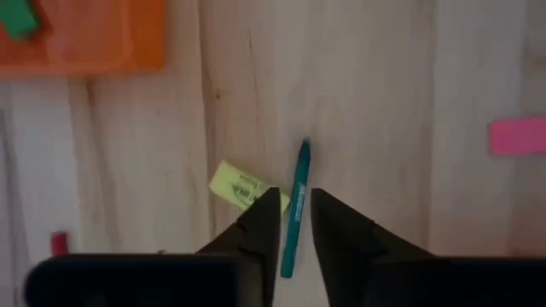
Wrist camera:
Aligning with the pink eraser at [518, 133]. Lateral correction? Vertical correction? right by 5.2 inches; up by 0.5 inches
Camera-to-teal stick at [304, 157] range? 6.6 inches
How distant is the yellow eraser at [240, 188] from the gripper fingertips? 2.8 inches
Side offset from my fingertips to the teal stick at [304, 157]? right by 0.3 inches
What forward distance along the tool axis separates the fingertips from the pink eraser at [518, 133]? 2.3 inches
